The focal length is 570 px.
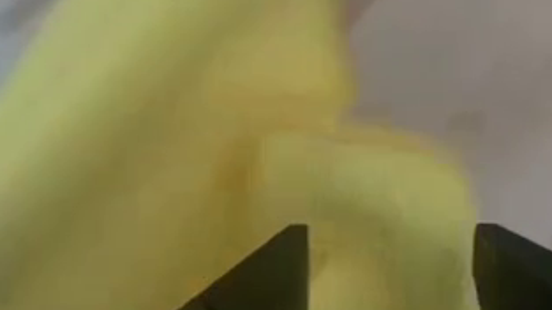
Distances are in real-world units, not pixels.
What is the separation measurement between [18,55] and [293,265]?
143 millimetres

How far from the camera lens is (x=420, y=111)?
17.5 cm

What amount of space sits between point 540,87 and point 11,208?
15.8 cm

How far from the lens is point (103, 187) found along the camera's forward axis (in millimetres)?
161

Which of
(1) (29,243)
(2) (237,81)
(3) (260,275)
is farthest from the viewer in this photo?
(2) (237,81)

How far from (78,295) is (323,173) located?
2.79 inches

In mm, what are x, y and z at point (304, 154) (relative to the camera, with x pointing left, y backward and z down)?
(-8, -159, 0)

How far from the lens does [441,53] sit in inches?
7.24

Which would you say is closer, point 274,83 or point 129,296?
point 129,296

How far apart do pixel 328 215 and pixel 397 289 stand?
0.026 m

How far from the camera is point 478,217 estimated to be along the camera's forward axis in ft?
0.520

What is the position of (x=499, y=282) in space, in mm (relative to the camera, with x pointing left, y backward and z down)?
(-35, -87, 20)

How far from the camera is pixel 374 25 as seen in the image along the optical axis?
0.190m

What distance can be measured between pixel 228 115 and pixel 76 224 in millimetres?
51

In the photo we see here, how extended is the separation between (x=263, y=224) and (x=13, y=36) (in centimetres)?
10.6

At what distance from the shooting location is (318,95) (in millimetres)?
178

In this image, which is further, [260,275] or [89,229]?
[89,229]

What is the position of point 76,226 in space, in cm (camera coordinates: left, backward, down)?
(5.2, -15.8, 1.9)

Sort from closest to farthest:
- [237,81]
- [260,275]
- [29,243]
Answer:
[260,275], [29,243], [237,81]

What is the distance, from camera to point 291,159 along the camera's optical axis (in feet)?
0.522

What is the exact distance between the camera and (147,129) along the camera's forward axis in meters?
0.167

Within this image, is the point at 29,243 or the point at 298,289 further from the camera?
the point at 29,243

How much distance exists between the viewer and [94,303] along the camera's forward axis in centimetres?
15.4
